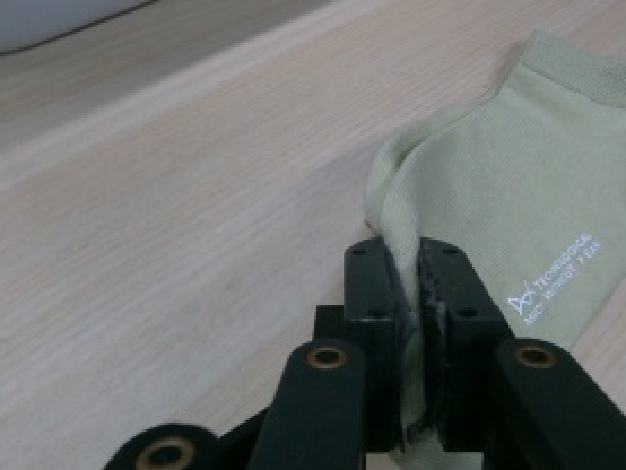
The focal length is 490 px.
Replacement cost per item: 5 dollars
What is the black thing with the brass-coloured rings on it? It's a robotic gripper.
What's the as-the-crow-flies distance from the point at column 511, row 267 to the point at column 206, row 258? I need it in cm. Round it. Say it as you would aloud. nine centimetres
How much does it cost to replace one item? 5 dollars
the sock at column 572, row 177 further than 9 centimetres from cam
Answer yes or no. yes
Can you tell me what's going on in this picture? A black gripper is pinching the edge of a pale green piece of fabric, which looks like a sock, on a light wood-grain surface.
